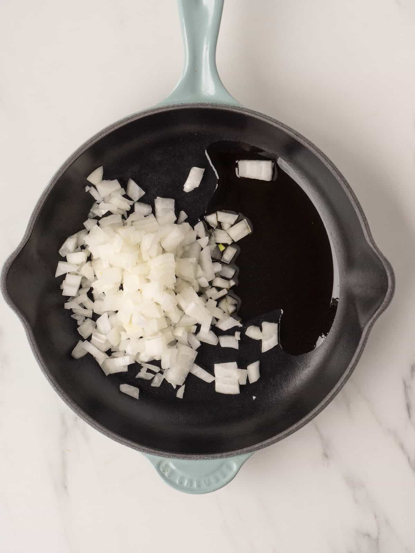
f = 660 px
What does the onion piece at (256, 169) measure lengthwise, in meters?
0.024 m
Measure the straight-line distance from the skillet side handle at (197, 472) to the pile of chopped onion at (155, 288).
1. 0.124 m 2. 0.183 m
1
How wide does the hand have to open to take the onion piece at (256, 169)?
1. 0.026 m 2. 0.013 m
2
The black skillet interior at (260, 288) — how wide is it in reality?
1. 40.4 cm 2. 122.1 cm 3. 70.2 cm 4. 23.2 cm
4
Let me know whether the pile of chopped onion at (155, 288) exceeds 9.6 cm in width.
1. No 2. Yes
2
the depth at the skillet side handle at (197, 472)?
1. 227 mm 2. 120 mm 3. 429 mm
3
